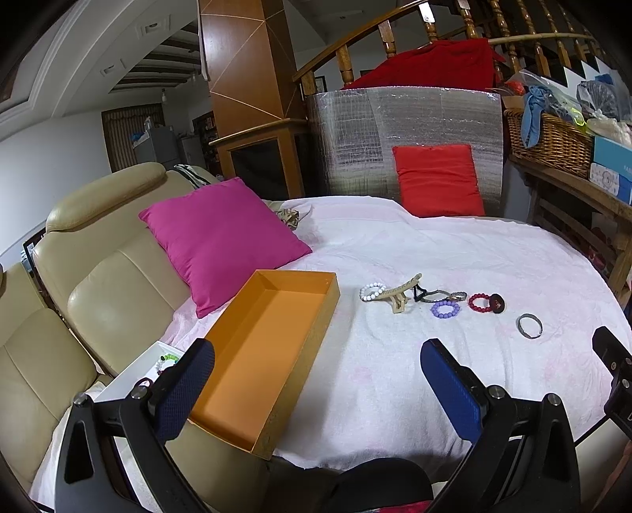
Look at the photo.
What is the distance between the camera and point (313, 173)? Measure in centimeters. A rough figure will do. 121
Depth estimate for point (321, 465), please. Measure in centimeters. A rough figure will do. 28
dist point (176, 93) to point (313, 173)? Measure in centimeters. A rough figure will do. 506
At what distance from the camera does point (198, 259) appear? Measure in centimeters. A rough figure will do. 54
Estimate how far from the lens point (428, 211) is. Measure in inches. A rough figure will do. 36
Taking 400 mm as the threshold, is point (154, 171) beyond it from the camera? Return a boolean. true
